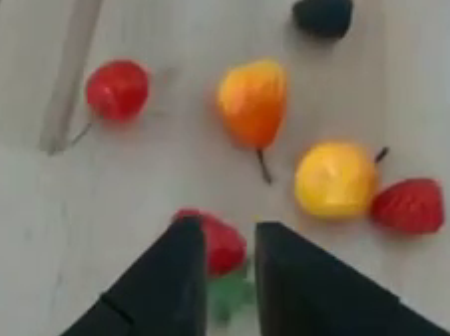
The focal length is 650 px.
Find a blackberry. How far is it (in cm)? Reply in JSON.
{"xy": [321, 12], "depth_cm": 28.6}
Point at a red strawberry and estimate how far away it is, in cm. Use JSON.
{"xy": [224, 247], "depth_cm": 22.1}
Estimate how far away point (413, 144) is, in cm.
28.0
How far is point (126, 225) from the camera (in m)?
0.25
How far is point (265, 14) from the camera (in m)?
0.30
